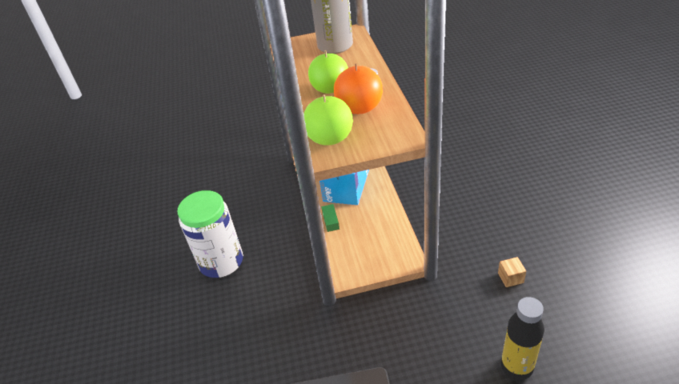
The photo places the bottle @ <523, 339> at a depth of 71 cm.
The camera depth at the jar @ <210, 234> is 88 cm.
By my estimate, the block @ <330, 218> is 99 cm from the camera.
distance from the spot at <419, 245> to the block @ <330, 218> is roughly 16 cm
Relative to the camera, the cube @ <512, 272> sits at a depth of 87 cm.
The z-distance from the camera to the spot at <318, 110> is 72 cm.
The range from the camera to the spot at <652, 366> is 77 cm.
